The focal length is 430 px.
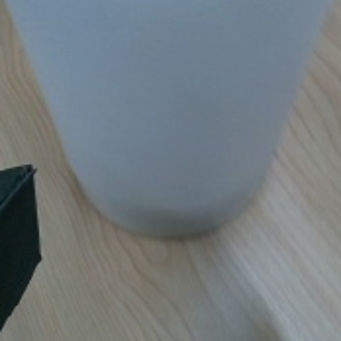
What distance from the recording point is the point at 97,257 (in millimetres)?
166

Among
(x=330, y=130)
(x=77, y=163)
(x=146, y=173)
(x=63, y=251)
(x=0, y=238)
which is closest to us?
(x=0, y=238)

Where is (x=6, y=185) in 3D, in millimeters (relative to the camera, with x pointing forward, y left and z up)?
(86, 33, -3)

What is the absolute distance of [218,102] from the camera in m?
0.10

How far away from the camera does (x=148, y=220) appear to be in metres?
0.15

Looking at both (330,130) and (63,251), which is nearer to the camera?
(63,251)

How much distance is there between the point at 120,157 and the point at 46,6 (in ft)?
0.16

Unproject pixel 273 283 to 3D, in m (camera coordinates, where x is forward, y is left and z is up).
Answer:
(0.160, -0.038, -0.042)

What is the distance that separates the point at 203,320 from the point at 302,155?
8.2 centimetres

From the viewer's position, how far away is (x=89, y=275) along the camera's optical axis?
0.16 meters

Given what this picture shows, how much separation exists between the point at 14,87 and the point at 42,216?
7.3 centimetres

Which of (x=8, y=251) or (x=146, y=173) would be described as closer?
(x=8, y=251)

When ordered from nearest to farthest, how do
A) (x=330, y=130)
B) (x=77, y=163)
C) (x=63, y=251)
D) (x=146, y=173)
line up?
(x=146, y=173) < (x=77, y=163) < (x=63, y=251) < (x=330, y=130)

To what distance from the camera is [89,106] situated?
10.4cm

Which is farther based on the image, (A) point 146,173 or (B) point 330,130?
(B) point 330,130

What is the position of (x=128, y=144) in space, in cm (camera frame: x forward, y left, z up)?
(11.2, 1.1, 0.7)

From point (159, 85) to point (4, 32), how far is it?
171 millimetres

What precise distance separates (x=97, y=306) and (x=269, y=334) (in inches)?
2.46

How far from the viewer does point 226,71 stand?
9.0 cm

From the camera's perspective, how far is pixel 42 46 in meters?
0.09

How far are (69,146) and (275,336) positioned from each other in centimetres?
9.7

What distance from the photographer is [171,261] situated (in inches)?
6.47

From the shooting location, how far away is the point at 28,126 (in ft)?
0.64
